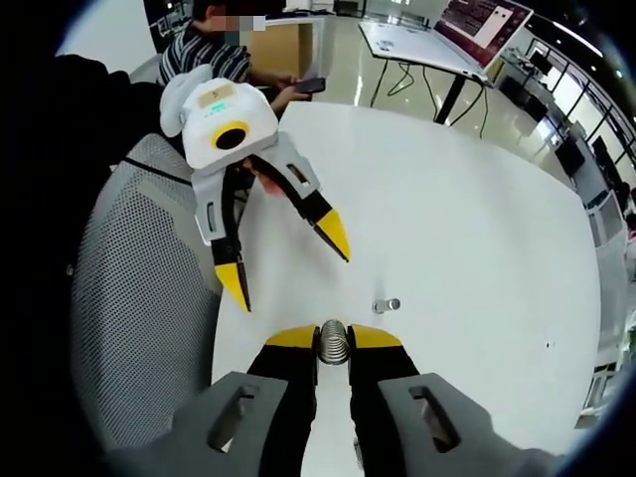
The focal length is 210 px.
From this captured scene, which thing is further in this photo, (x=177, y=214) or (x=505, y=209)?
(x=505, y=209)

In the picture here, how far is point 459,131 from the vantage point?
377 mm

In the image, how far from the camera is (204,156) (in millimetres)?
123

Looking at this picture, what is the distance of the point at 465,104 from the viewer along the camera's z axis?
1.723 meters

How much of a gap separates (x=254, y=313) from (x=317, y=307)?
0.076 meters

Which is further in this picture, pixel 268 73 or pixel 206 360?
pixel 268 73

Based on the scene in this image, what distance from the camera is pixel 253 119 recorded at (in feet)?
0.379

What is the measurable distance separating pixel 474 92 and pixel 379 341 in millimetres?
3543

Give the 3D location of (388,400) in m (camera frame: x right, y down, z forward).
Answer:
(0.018, 0.048, 0.045)

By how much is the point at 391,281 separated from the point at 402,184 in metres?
0.155

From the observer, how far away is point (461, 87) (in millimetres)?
447

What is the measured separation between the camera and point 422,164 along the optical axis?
1.074ft

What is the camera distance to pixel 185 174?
200 mm

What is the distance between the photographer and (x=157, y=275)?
0.171m

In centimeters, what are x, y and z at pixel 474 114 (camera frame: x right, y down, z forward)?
(172.7, -140.2, 168.7)

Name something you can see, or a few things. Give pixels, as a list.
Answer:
- coiled steel spring (335,344)

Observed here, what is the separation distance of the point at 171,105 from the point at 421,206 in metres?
0.322
